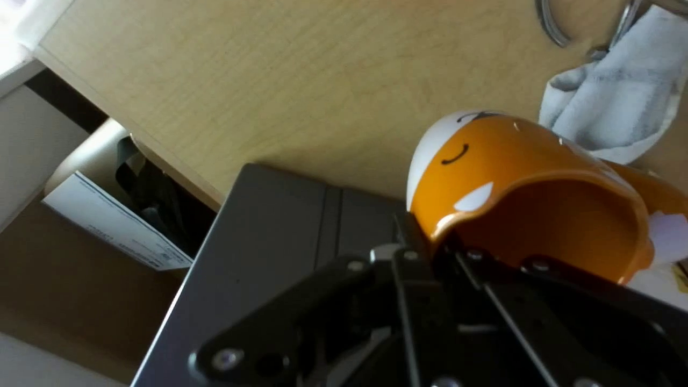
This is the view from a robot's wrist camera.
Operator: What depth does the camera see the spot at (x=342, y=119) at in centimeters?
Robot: ~35.7 cm
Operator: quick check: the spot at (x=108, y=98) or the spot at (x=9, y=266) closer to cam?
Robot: The spot at (x=108, y=98)
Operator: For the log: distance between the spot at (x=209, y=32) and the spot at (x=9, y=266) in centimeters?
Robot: ~78.0 cm
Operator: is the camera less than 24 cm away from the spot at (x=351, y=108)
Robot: No
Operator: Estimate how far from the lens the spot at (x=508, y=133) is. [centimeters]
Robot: ~14.9 cm
